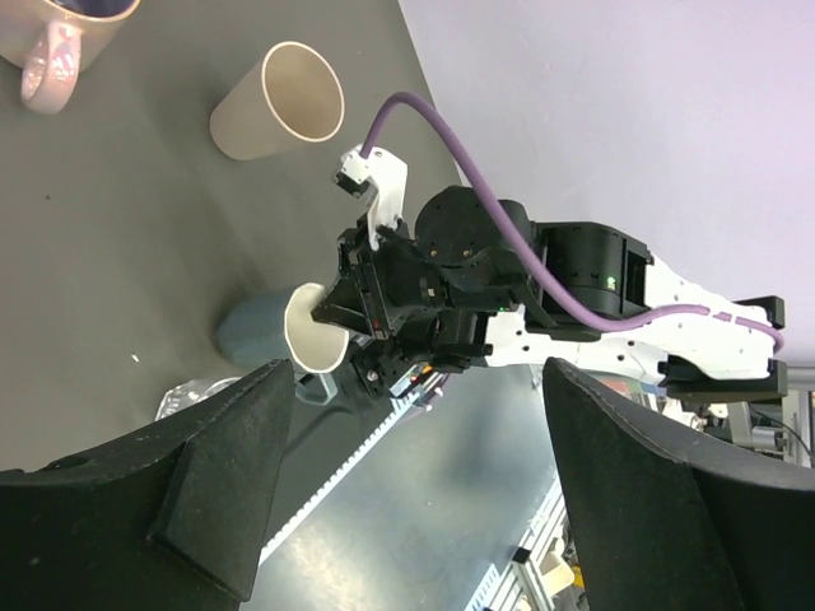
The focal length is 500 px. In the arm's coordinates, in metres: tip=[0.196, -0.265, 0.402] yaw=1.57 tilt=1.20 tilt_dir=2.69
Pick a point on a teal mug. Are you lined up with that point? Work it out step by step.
Teal mug: at (293, 334)
Going straight down, the gripper lands at: (79, 371)
Offset right in the picture ≈ 0.158 m
Offset up in the picture ≈ 0.035 m
Picture right, in the arm's axes = (cos(yaw), sin(yaw)) = (cos(1.57), sin(1.57)) = (0.001, 1.000)
Picture up, in the arm's axes = (-sin(yaw), cos(yaw)) = (-1.000, 0.001)
Move = offset right × picture right + offset up × picture up = 0.158 × (0.001, 1.000) + 0.035 × (-1.000, 0.001) = (-0.035, 0.158) m
New position = tip + move = (0.196, -0.265) + (-0.035, 0.158) = (0.161, -0.107) m
Distance to move = √((-0.035)² + 0.158²) = 0.162 m
Lined up (within 0.02 m)? 0.162 ≥ 0.02, so no
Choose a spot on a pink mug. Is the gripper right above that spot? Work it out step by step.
Pink mug: at (50, 50)
Going straight down, the gripper lands at: (79, 371)
Offset right in the picture ≈ -0.056 m
Offset up in the picture ≈ 0.213 m
Picture right, in the arm's axes = (cos(yaw), sin(yaw)) = (cos(1.57), sin(1.57)) = (0.001, 1.000)
Picture up, in the arm's axes = (-sin(yaw), cos(yaw)) = (-1.000, 0.001)
Move = offset right × picture right + offset up × picture up = -0.056 × (0.001, 1.000) + 0.213 × (-1.000, 0.001) = (-0.213, -0.056) m
New position = tip + move = (0.196, -0.265) + (-0.213, -0.056) = (-0.017, -0.321) m
Distance to move = √((-0.213)² + (-0.056)²) = 0.220 m
Lined up (within 0.02 m)? 0.220 ≥ 0.02, so no
